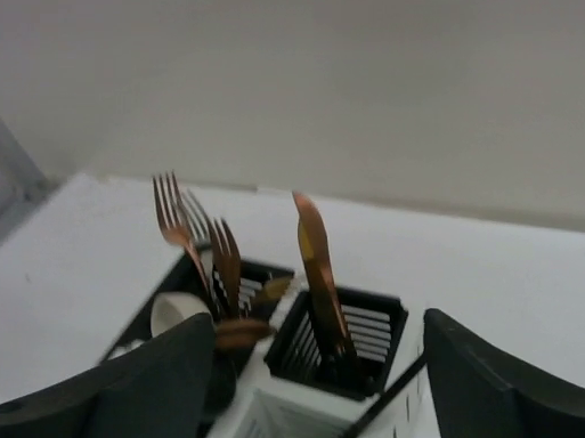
**How far to the side of the end effector does the black chopstick located at 343,435 lie? (in mm)**
Right 11 mm

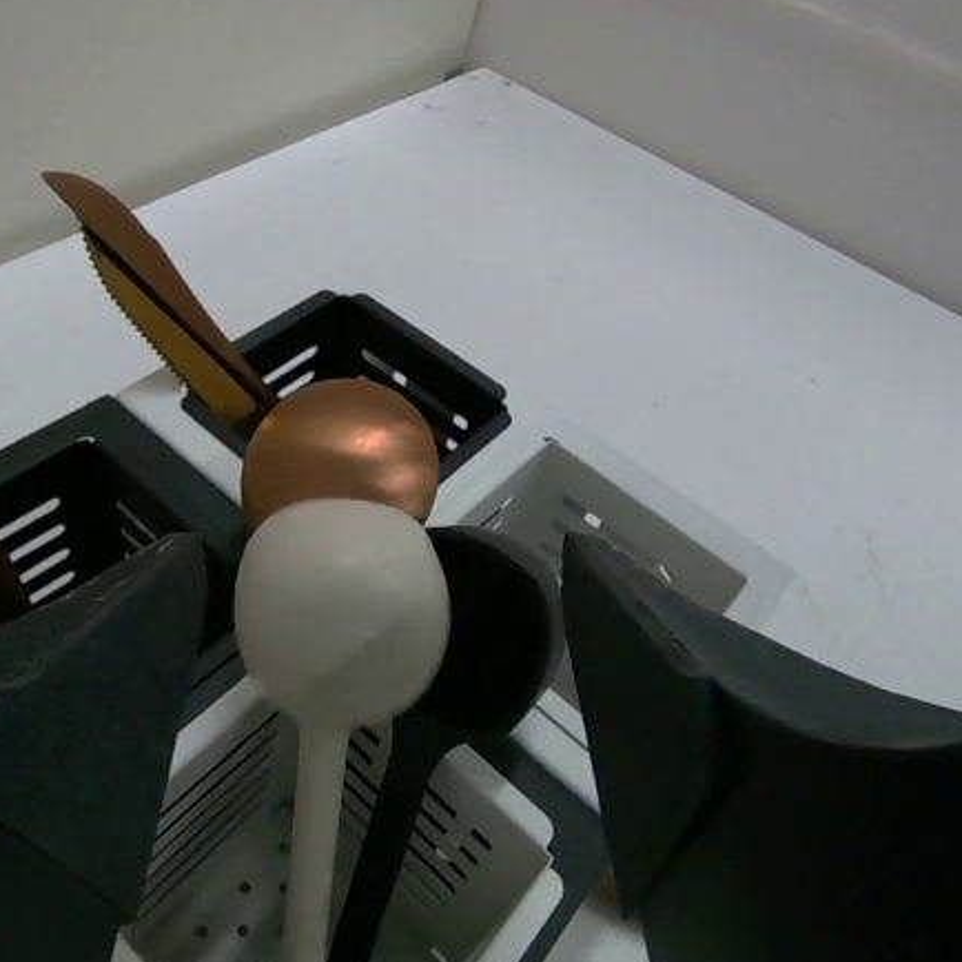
**How far to the side of the end effector does the copper spoon located at 340,451 lie? (in mm)**
Left 11 mm

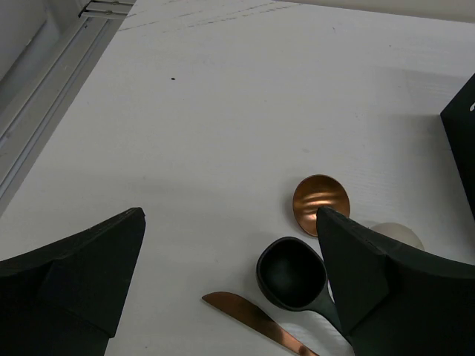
**How far to the side of the end effector does the matte black spoon lie? (in mm)**
Right 42 mm

